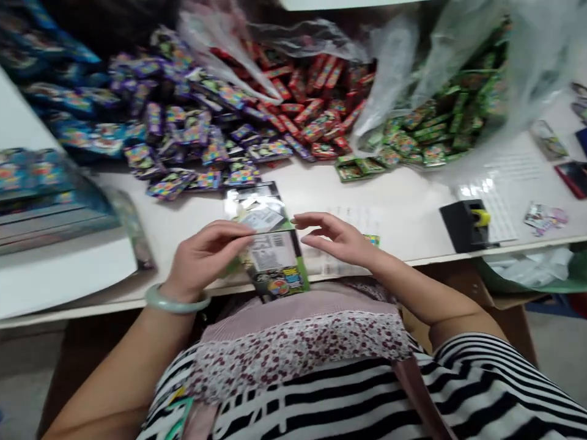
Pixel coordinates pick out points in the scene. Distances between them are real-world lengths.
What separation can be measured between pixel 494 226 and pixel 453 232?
0.13m

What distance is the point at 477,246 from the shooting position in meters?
0.35

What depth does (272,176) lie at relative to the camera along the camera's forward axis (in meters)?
0.45

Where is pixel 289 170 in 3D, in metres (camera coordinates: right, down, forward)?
(-0.005, -0.144, 0.448)

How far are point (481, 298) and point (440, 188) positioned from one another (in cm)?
44.3

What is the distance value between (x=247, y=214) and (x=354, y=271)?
0.837 feet

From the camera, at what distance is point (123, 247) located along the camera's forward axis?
35.1cm

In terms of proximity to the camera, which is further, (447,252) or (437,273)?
(437,273)

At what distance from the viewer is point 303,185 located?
434 millimetres

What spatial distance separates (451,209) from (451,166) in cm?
14.3

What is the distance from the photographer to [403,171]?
0.45 m

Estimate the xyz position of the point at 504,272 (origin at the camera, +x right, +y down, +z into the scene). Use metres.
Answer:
(0.608, 0.203, 0.463)

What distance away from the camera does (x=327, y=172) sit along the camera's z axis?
448mm

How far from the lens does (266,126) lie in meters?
0.45

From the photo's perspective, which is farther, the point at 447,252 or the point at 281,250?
the point at 447,252

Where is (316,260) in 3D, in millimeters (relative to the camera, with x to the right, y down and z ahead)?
(47, 105, 380)

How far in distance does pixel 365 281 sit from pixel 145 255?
1.354ft

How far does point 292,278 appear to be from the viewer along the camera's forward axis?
323 millimetres

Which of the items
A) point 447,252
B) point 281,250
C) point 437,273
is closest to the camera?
point 281,250

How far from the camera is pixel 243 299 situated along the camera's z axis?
440mm

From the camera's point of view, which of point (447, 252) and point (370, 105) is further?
point (447, 252)

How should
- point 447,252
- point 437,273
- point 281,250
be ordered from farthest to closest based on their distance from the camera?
point 437,273 → point 447,252 → point 281,250

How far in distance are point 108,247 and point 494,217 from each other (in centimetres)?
77.7
